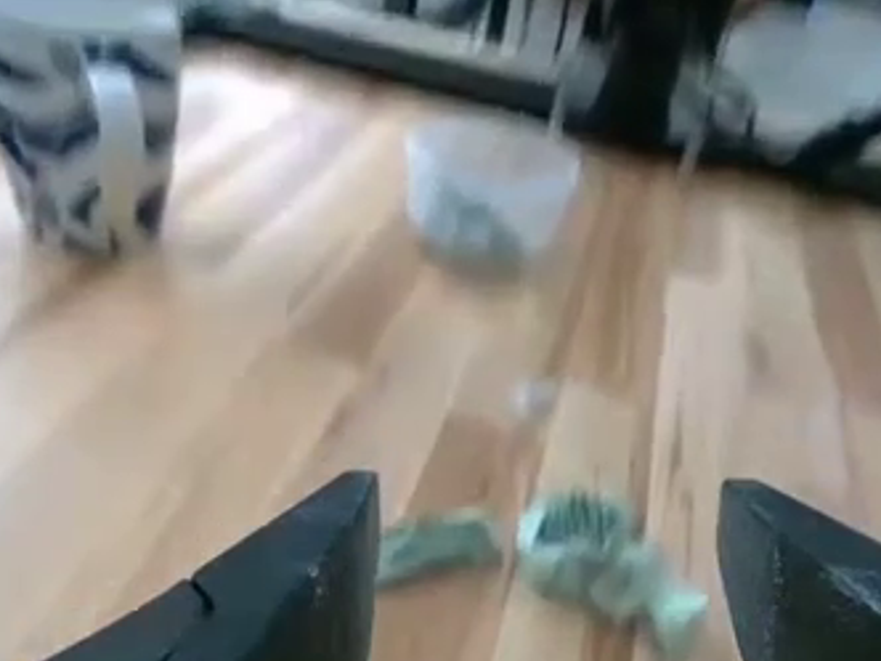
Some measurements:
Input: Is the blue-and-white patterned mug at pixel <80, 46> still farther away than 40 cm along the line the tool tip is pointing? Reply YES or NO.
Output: NO
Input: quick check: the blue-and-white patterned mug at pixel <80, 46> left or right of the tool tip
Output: left
